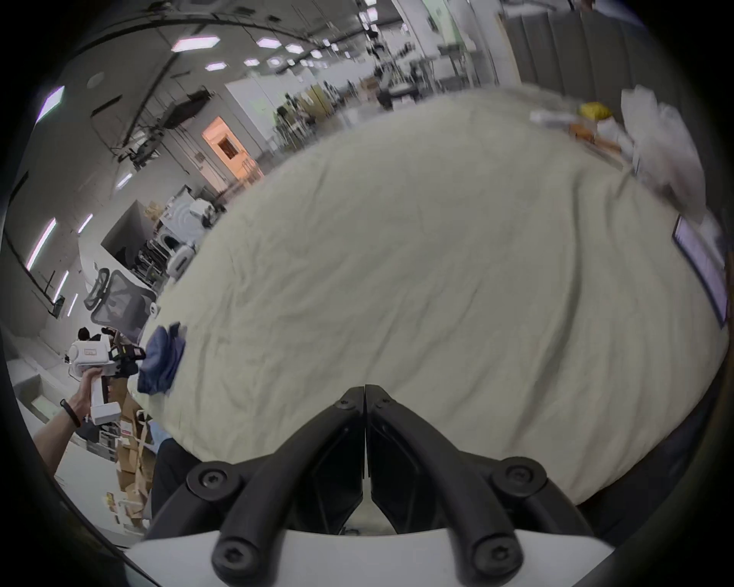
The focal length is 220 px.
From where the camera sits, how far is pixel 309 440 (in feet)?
0.203

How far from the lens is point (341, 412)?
79mm
